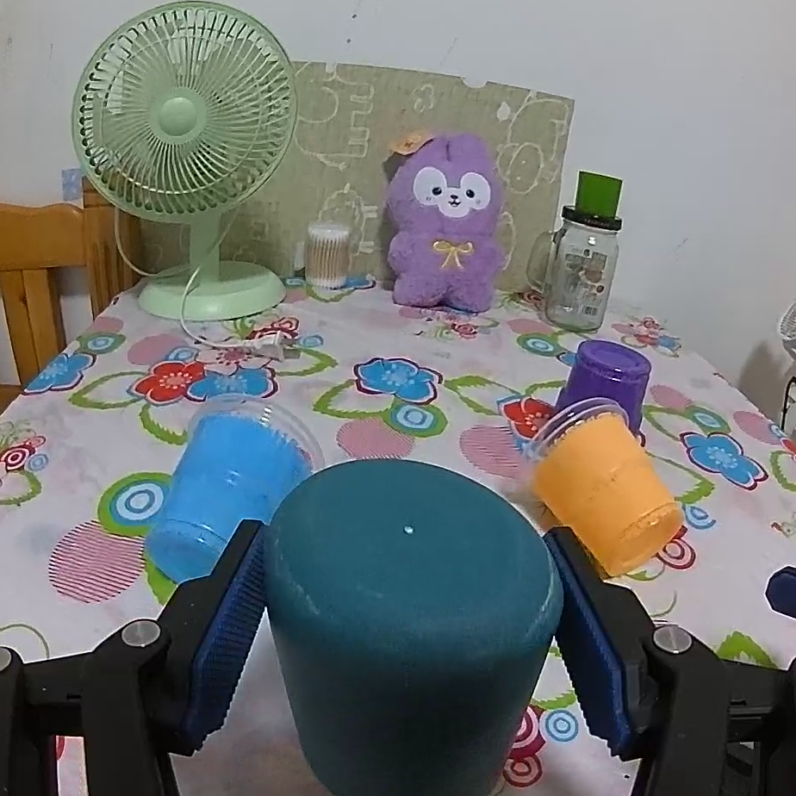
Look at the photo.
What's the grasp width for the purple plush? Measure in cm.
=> Approximately 11.8 centimetres.
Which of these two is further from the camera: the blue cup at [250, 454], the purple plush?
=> It would be the purple plush.
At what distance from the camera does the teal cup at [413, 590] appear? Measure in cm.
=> The teal cup at [413, 590] sits about 8.3 centimetres away.
